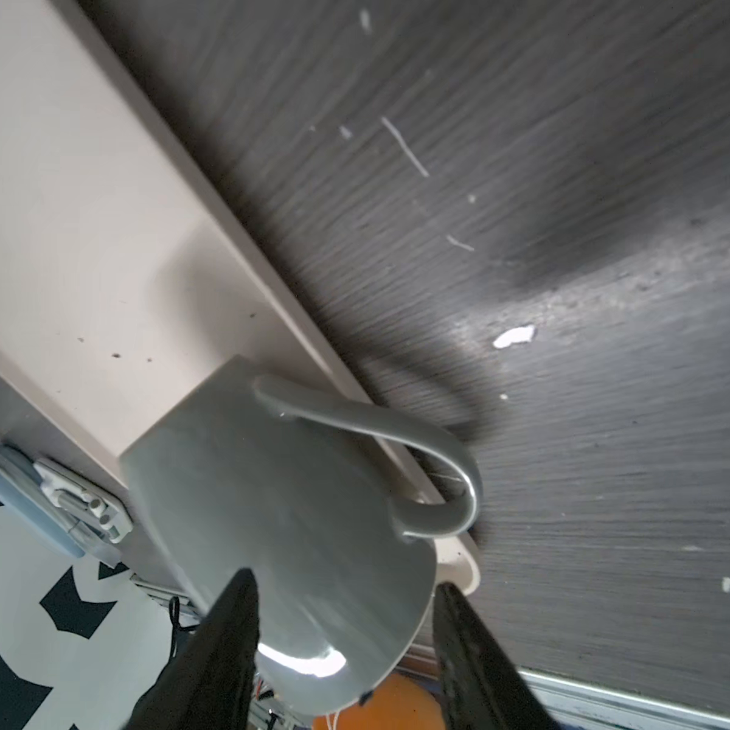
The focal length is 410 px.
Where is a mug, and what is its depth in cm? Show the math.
Pixel: (256, 488)
Edge pixels: (200, 383), (420, 625)
Span in pixels = √((420 - 200)² + (625 - 383)²) = 327 px
Physical span ≈ 10.0 cm
Depth = focal length · physical span / span in pixels = 410 · 10.0 / 327 = 12.5 cm
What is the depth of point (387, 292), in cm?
12.7
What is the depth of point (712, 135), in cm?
7.6
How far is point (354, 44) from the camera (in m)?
0.091
